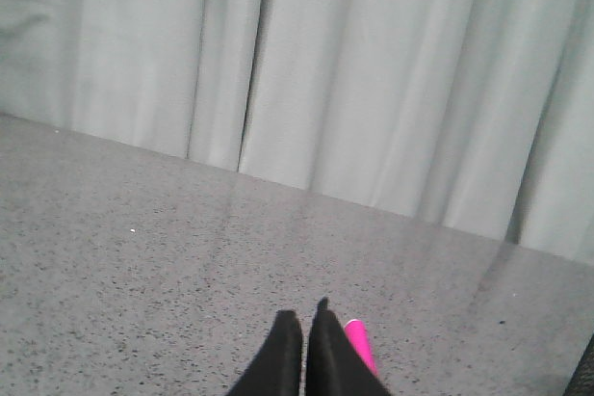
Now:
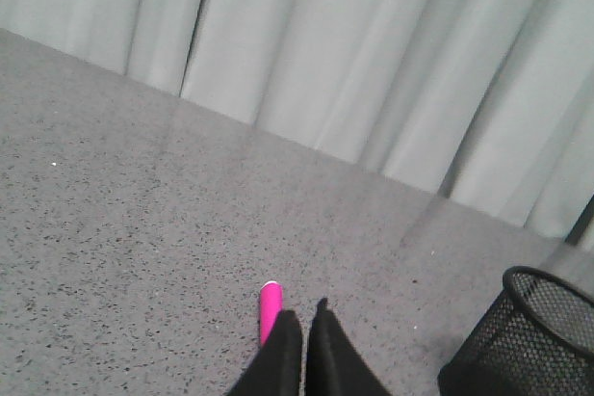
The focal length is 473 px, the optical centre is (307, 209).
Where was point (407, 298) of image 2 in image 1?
[498, 337]
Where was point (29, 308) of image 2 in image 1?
[120, 350]
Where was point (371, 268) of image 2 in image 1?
[452, 309]
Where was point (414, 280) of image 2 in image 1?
[501, 321]
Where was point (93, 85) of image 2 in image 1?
[161, 167]
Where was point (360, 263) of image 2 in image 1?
[439, 305]
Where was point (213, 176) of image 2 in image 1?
[278, 234]
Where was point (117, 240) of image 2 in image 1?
[197, 290]
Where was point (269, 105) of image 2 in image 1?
[321, 171]
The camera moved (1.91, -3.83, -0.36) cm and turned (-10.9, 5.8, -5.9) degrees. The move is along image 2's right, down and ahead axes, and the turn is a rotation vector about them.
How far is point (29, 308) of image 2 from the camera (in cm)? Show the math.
Match in image 1: (120, 350)
Lens distortion: small
With the camera's turn undone = (120, 350) rotated by (10.9, -5.8, 5.9) degrees = (60, 238)
Parallax in y = 238 - 308 = -70 px
Pixels from centre = 238 - 209 = 29 px
Depth = (focal length * move down - pixels from centre * move ahead) / parallax = (473 * (-3.83) - 29 * (-0.36)) / (-70) = (-1811.59 - (-10.44)) / (-70) = -1801.15 / (-70) = 25.7 cm
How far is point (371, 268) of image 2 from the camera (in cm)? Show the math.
Match in image 1: (452, 309)
Lens distortion: small
With the camera's turn undone = (452, 309) rotated by (10.9, -5.8, 5.9) degrees = (392, 228)
Parallax in y = 228 - 268 = -40 px
Pixels from centre = 228 - 209 = 19 px
Depth = (focal length * move down - pixels from centre * move ahead) / parallax = (473 * (-3.83) - 19 * (-0.36)) / (-40) = (-1811.59 - (-6.84)) / (-40) = -1804.75 / (-40) = 45.1 cm
